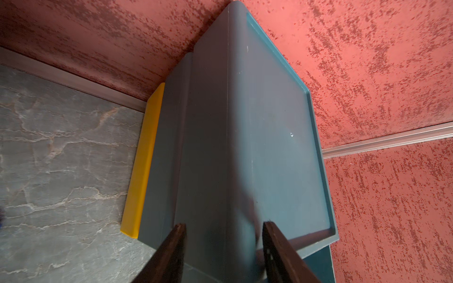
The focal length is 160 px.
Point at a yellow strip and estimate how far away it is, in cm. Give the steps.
Pixel: (131, 220)
Endpoints: (128, 235), (154, 91)
Apparent size = √((154 − 128)² + (235 − 91)²) = 146 px
True size ≈ 19.6 cm
Distance = focal length × true size ÷ apparent size = 160 × 19.6 ÷ 146 = 21.5 cm
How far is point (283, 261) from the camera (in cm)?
6.5
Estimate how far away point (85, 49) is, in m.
0.212
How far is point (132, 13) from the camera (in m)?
0.172
